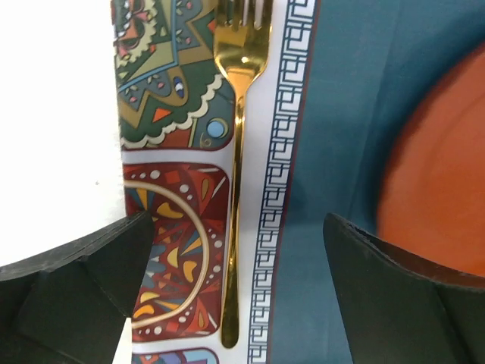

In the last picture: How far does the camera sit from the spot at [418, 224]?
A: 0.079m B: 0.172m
B

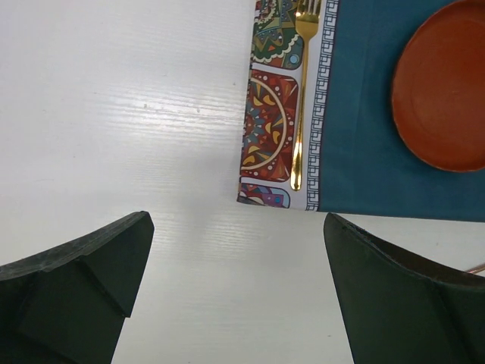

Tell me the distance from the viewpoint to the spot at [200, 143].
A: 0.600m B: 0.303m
B

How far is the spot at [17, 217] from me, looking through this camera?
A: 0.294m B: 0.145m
A

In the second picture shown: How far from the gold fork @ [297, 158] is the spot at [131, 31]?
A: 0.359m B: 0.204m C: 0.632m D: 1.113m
B

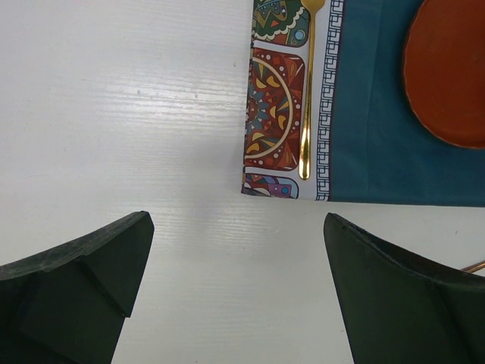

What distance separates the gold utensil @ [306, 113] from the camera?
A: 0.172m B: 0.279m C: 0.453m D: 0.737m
B

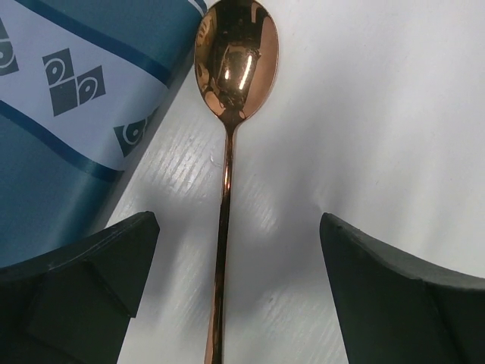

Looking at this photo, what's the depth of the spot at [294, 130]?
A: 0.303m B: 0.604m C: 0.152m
C

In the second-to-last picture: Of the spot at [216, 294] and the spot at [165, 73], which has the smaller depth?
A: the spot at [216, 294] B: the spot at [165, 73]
B

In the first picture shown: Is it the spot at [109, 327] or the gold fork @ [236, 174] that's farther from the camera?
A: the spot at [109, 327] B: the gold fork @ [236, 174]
B

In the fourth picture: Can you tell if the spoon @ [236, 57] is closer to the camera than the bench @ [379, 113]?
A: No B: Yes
B

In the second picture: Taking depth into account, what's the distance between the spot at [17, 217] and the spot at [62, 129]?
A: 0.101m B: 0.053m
A

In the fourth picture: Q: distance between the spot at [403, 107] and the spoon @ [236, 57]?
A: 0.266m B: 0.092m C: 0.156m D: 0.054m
B

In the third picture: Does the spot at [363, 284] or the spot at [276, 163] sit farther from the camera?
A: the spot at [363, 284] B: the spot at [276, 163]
B

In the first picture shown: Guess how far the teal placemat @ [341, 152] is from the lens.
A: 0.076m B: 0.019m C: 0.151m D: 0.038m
C

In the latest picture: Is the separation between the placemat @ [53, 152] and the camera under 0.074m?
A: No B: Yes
A

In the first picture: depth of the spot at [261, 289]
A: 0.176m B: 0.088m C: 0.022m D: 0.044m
A

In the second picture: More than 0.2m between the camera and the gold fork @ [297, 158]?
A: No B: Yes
B

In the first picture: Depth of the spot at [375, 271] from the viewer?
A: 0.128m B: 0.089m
B

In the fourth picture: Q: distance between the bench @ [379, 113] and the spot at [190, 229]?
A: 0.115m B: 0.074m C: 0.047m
A

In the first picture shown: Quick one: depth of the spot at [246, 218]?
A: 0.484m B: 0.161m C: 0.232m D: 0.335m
B

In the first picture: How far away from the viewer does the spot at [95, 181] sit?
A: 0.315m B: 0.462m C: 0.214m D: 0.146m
D

